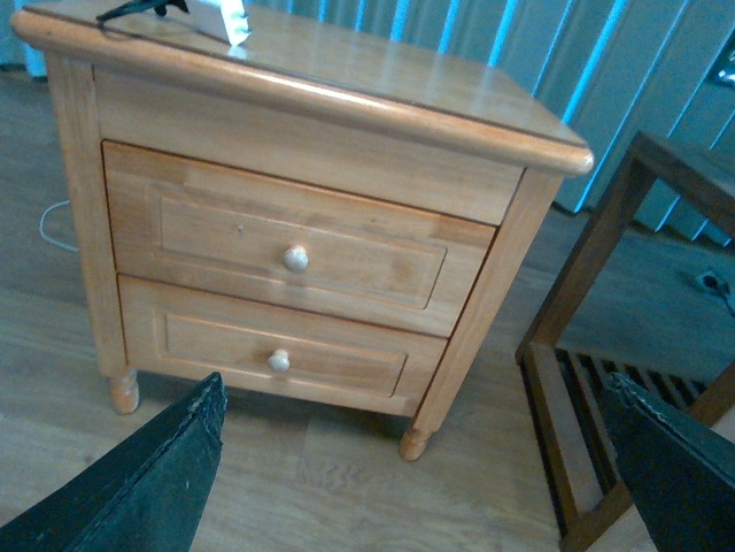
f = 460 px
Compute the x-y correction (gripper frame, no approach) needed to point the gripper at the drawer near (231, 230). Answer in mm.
144 millimeters to the left and 113 millimeters down.
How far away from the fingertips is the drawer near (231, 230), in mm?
About 385 millimeters.
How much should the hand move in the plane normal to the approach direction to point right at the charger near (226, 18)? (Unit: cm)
12.7 centimeters to the left and 7.0 centimeters up.
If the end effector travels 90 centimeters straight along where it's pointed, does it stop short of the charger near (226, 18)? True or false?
False.
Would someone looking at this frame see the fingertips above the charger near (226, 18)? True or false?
False.
